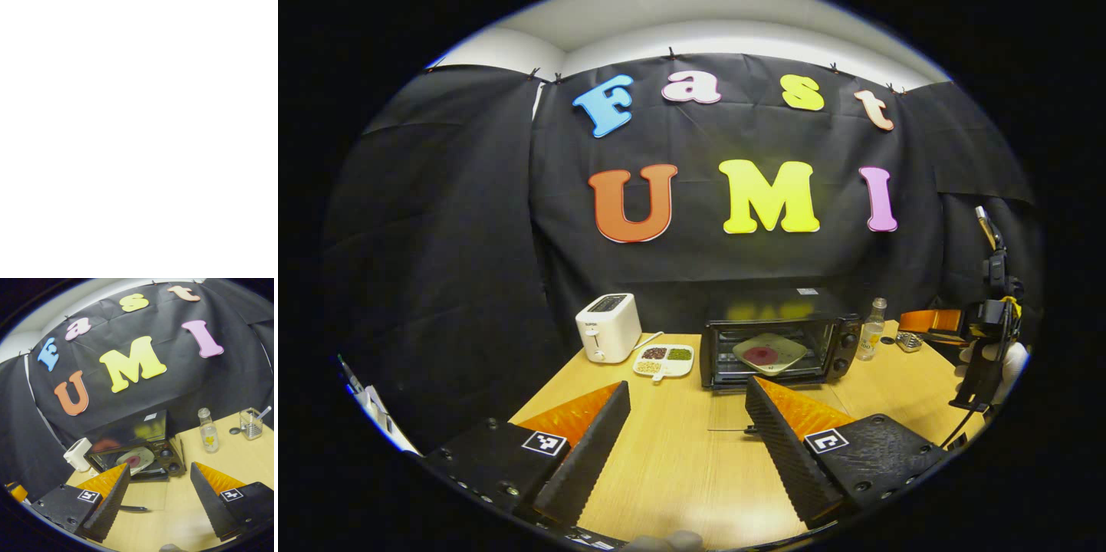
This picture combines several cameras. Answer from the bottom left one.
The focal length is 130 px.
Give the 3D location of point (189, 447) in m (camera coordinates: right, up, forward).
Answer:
(0.226, -0.162, 0.487)

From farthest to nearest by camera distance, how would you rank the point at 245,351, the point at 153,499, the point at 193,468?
the point at 245,351 > the point at 153,499 > the point at 193,468

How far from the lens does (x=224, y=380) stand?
522 mm

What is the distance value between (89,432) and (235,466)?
2.935ft

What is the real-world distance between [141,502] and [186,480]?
179 mm

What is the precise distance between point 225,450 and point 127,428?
0.405 meters

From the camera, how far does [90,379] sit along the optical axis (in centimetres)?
71.3

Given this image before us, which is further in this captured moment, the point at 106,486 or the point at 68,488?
the point at 106,486

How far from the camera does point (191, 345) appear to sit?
0.511 metres

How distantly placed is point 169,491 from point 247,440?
0.373 m

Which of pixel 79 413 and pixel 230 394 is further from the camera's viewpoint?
pixel 79 413

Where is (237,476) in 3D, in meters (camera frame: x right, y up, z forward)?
(0.286, -0.211, 0.221)

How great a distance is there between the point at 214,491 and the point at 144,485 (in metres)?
0.389

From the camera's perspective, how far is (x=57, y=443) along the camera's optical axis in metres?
0.743

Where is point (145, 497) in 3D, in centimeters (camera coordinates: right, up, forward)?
(1.4, -31.5, 32.2)

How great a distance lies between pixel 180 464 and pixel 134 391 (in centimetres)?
50.6

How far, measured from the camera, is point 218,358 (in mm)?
489

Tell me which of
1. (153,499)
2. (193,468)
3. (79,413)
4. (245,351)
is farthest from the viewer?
(79,413)

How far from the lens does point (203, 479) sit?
0.086 metres

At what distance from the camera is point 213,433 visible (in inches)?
13.76

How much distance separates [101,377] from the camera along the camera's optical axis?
69.9cm

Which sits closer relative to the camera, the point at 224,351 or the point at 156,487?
the point at 156,487

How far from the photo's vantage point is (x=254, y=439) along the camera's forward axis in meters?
0.297
